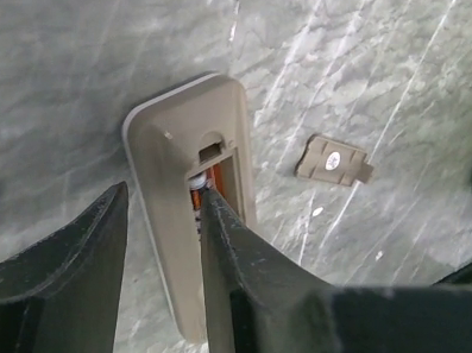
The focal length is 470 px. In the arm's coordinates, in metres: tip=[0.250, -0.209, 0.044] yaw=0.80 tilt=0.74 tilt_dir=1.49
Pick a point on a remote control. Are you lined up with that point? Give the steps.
Remote control: pixel (182, 210)
Where the gripper would land if it went straight down: (121, 162)
Offset right in the image ~ 0.018 m
Offset up in the image ~ -0.021 m
Image right, in the arm's axes = (cos(yaw), sin(yaw)) = (cos(0.80), sin(0.80)) = (0.697, 0.717)
Image up, in the arm's axes = (-sin(yaw), cos(yaw)) = (-0.717, 0.697)
Move = offset right * image right + offset up * image up = 0.018 * (0.697, 0.717) + (-0.021) * (-0.717, 0.697) = (0.028, -0.002) m
Target = tip + move = (0.250, -0.209) + (0.028, -0.002) = (0.278, -0.211) m
Length of the move = sqrt(0.028**2 + (-0.002)**2) = 0.028 m
Lined up (within 0.02 m)? 0.028 >= 0.02, so no
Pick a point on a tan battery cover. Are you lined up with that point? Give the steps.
Tan battery cover: pixel (334, 162)
Where the gripper would land if it went straight down: (121, 162)
Offset right in the image ~ 0.130 m
Offset up in the image ~ -0.038 m
Image right, in the arm's axes = (cos(yaw), sin(yaw)) = (cos(0.80), sin(0.80)) = (0.697, 0.717)
Image up, in the arm's axes = (-sin(yaw), cos(yaw)) = (-0.717, 0.697)
Move = offset right * image right + offset up * image up = 0.130 * (0.697, 0.717) + (-0.038) * (-0.717, 0.697) = (0.118, 0.067) m
Target = tip + move = (0.250, -0.209) + (0.118, 0.067) = (0.368, -0.142) m
Length of the move = sqrt(0.118**2 + 0.067**2) = 0.136 m
Lined up (within 0.02 m)? 0.136 >= 0.02, so no
